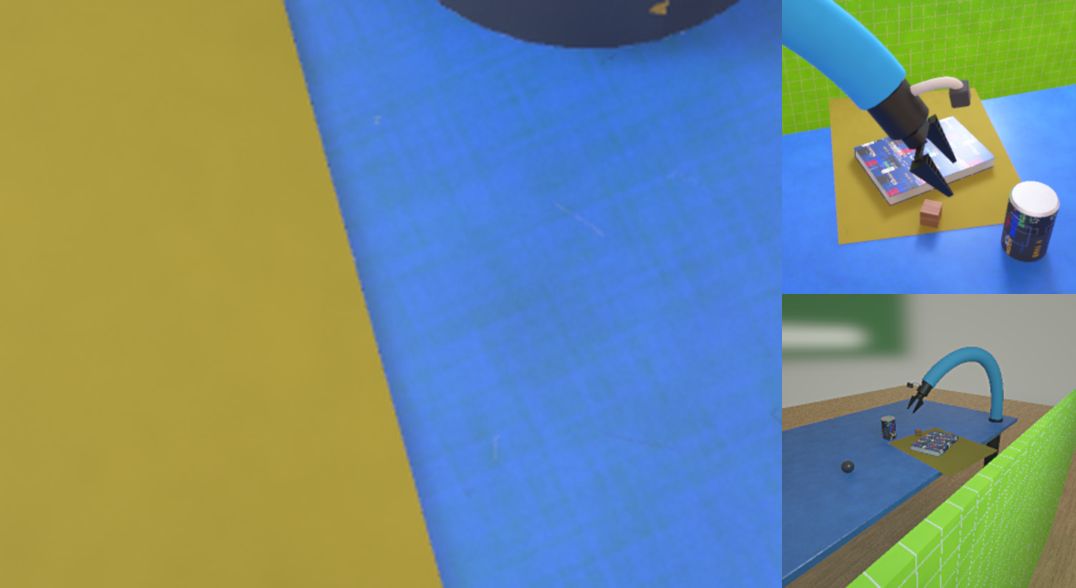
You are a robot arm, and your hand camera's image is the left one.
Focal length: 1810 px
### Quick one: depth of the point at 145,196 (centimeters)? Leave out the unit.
26.3

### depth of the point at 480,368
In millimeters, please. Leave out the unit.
257

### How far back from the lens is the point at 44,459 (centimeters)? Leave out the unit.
25.7

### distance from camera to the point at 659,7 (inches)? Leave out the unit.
9.6

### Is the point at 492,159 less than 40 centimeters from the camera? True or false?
true

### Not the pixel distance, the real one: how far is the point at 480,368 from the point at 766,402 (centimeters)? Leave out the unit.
4.1

